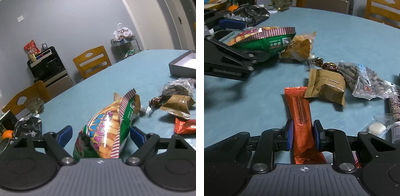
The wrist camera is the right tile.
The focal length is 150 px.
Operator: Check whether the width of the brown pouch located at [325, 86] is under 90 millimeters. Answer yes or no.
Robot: yes
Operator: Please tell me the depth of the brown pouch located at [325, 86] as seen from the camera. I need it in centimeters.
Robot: approximately 20.3 centimeters
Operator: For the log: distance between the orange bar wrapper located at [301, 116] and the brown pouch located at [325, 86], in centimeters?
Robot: approximately 7.0 centimeters
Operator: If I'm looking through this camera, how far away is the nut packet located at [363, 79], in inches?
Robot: approximately 8.3 inches
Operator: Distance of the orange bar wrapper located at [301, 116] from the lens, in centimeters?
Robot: approximately 15.0 centimeters
